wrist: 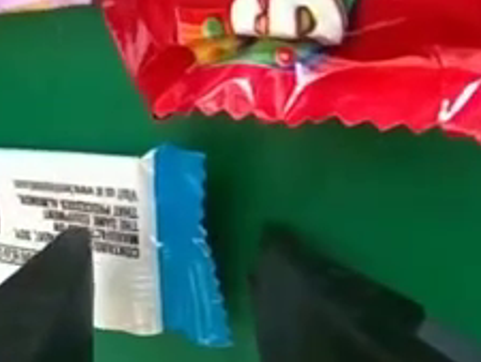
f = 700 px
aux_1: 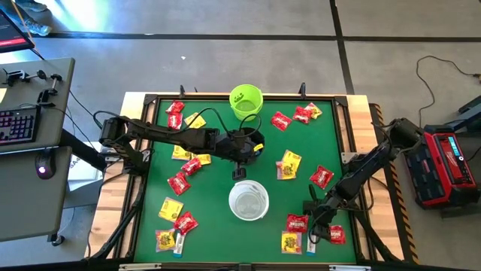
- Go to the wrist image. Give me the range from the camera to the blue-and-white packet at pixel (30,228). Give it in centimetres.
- 12.8 cm
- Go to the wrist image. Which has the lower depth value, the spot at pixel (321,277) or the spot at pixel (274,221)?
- the spot at pixel (321,277)
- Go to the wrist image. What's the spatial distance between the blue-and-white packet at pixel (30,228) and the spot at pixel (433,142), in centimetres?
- 7.3 cm
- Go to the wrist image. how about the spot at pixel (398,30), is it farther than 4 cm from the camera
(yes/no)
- yes
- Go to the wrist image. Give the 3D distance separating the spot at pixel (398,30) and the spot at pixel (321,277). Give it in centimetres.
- 3.1 cm
